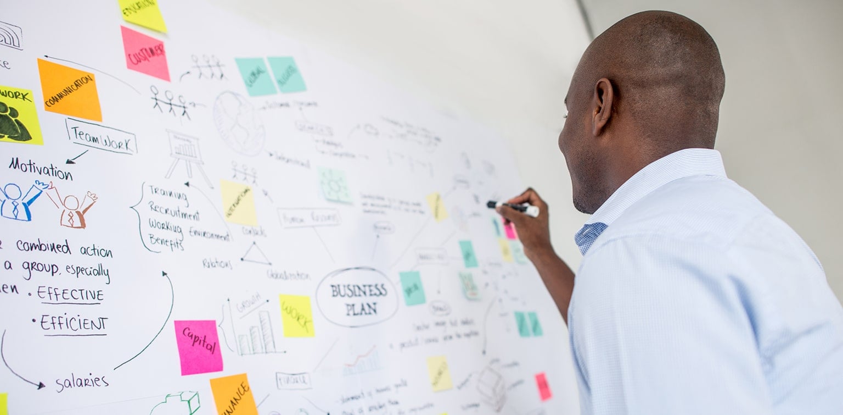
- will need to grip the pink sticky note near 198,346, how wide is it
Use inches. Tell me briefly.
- The pink sticky note near 198,346 measures 2.8 inches across.
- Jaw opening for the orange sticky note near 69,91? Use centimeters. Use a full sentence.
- From the image, the width of the orange sticky note near 69,91 is estimated at 6.5 centimeters.
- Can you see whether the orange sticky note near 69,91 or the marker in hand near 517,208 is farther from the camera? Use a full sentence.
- Of the orange sticky note near 69,91 and the marker in hand near 517,208, the more remote from the camera is the marker in hand.
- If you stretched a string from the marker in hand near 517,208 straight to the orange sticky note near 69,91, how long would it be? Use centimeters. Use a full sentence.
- A straight line from the marker in hand near 517,208 to the orange sticky note near 69,91 would be 90.0 centimeters long.
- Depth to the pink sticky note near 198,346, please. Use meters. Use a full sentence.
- Along the camera's viewing axis, the pink sticky note near 198,346 is 0.968 meters out.
